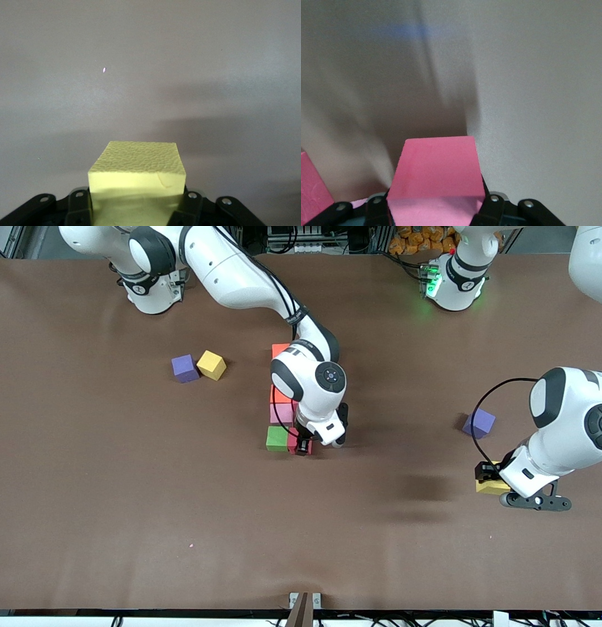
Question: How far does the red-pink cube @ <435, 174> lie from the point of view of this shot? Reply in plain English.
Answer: 0.123 m, roughly.

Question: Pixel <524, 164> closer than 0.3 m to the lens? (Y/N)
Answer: Y.

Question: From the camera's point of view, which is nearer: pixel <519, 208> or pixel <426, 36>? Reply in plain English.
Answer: Pixel <519, 208> is in front.

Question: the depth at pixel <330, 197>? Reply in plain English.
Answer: About 0.177 m.

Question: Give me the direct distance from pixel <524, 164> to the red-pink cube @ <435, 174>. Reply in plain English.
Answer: Approximately 0.115 m.

